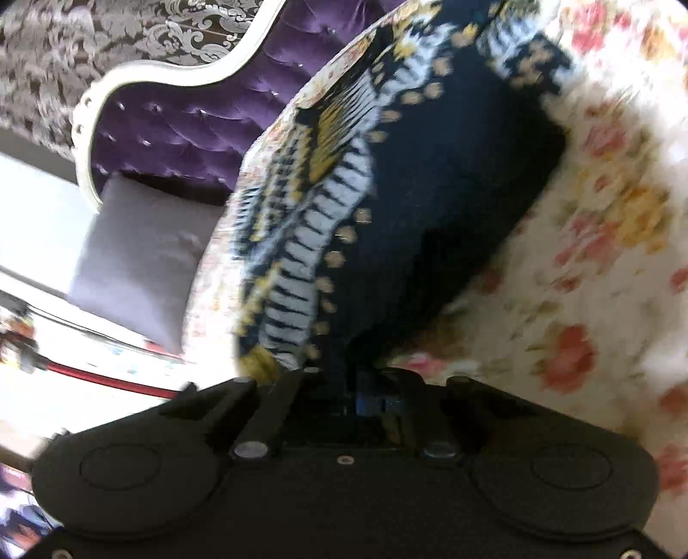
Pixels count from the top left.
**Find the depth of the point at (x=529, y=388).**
0.103 m

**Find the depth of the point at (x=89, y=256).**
0.578 m

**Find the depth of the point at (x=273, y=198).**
0.341 m

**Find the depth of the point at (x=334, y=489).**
0.046 m

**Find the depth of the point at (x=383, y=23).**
0.324 m

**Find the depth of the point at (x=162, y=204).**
0.648 m

